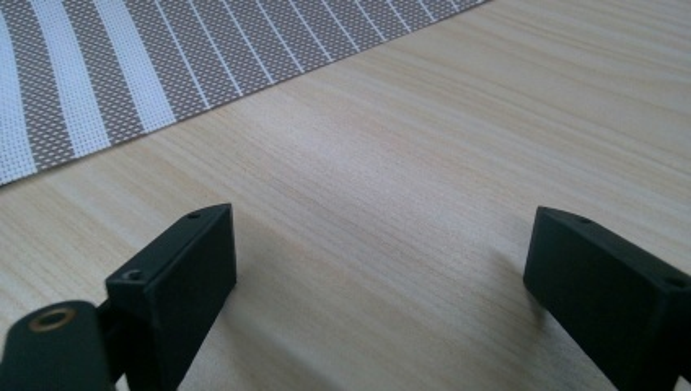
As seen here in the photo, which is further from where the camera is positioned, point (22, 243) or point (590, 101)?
point (590, 101)

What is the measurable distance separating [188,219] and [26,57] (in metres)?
0.13

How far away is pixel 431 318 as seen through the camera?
3.77 inches

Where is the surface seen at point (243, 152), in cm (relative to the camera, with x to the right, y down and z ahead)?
(-3.5, -1.5, 12.2)

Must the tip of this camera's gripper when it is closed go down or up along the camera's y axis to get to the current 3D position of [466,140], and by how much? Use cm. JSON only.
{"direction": "up", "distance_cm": 2.6}

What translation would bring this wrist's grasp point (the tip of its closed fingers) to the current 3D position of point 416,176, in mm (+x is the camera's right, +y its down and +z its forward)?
(15, -13, 5)

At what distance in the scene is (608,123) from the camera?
128 millimetres

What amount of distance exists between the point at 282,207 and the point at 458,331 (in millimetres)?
62

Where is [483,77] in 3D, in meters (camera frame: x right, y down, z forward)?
(0.054, -0.046, 0.139)

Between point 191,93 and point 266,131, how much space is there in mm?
35

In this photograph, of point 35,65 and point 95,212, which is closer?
point 95,212

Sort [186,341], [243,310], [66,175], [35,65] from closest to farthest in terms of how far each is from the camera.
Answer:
[186,341], [243,310], [66,175], [35,65]

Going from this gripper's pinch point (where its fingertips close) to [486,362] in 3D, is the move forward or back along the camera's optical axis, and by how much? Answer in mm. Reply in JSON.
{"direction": "back", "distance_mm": 22}

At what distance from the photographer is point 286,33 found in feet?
0.50

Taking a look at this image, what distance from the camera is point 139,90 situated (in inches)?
5.31

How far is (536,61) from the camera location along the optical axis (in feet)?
0.47

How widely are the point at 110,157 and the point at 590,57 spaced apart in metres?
0.19

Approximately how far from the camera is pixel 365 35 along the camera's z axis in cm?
15.1

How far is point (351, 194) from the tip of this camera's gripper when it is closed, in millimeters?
10

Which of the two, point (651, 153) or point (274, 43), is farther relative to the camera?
point (274, 43)

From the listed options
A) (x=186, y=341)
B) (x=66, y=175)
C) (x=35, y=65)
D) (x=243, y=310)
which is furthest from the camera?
(x=35, y=65)

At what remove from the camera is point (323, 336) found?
0.09 meters

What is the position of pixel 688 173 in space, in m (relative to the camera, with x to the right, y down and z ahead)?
(0.115, -0.007, 0.118)

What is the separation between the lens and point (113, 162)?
119 mm

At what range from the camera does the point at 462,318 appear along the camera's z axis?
96mm

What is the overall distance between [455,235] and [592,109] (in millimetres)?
77
